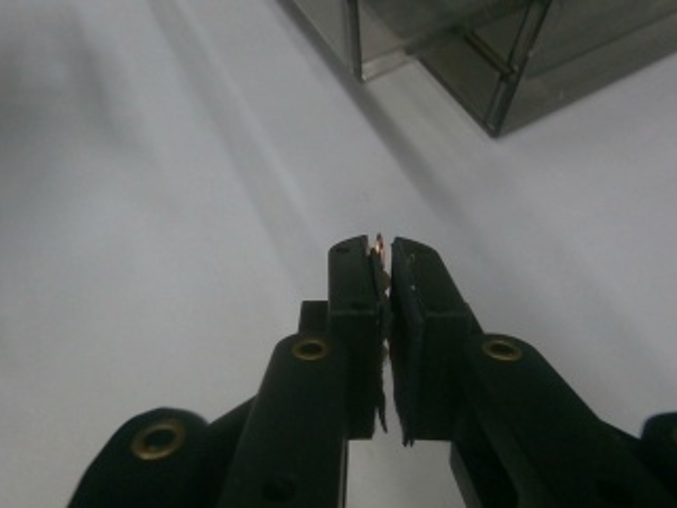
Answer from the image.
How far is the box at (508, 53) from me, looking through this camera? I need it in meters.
0.18 meters
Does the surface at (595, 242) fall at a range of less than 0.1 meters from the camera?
no
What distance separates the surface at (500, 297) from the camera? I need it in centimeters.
18 centimeters
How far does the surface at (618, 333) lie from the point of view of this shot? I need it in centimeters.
18 centimeters
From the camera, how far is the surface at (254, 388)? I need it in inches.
7 inches
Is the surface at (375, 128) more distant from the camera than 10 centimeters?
yes
